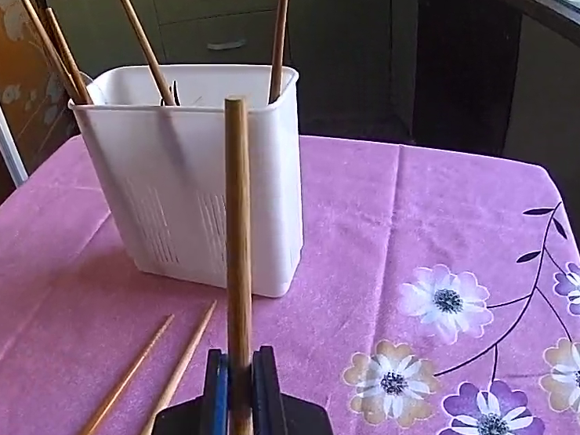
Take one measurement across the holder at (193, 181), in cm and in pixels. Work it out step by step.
Actual size ≈ 16.3 cm
Edge pixels: (186, 64), (190, 281)
Size in pixels = √((190 - 186)² + (281 - 64)²) = 217 px
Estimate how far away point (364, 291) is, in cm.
34.9
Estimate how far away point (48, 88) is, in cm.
164.1
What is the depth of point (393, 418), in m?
0.271
